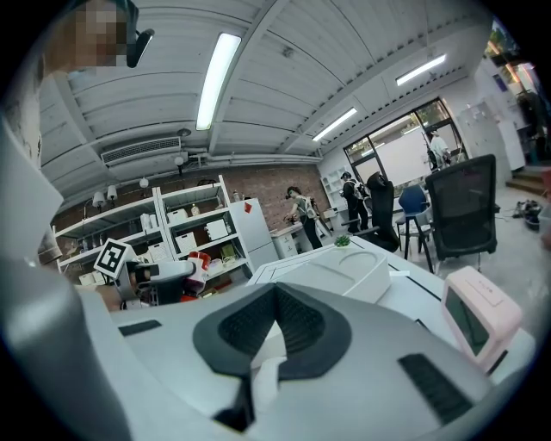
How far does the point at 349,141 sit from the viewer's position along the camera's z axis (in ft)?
11.498

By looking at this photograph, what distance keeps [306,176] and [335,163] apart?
1.142 meters

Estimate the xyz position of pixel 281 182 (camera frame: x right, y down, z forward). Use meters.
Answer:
(0.168, -1.003, 3.506)

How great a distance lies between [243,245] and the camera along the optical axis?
1.912 meters

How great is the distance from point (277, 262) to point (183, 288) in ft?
1.977

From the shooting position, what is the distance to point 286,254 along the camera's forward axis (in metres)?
2.441

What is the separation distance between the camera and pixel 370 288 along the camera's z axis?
0.669 feet

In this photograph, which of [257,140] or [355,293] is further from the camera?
[257,140]

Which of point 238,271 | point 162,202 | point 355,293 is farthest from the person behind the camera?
point 238,271

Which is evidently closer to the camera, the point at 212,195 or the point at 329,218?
the point at 212,195

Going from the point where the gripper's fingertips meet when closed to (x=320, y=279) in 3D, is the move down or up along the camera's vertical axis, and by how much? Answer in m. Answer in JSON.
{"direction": "down", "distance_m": 0.084}

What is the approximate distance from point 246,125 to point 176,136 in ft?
4.129

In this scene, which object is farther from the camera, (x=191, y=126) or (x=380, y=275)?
(x=191, y=126)

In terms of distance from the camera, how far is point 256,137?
2.623m

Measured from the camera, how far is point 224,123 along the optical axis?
1.830 meters

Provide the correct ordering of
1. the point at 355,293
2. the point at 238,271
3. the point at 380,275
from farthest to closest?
the point at 238,271, the point at 380,275, the point at 355,293

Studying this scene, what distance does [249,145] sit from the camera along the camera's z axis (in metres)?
2.817

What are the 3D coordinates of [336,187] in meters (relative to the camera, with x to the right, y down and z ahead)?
(1.983, -1.023, 3.982)

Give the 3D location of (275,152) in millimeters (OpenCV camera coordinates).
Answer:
(-23, -1919, 3560)

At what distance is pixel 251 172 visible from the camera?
3.078m

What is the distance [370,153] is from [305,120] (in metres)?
2.346

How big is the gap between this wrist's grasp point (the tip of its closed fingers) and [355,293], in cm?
19.3

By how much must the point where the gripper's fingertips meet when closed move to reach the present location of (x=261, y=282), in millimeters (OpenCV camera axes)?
(-58, 233, 439)

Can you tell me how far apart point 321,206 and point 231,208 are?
10.247 ft

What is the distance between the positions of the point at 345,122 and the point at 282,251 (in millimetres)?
3767

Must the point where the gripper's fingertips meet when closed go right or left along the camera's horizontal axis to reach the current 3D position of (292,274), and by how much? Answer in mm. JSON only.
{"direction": "right", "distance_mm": 53}

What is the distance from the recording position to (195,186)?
233.2cm
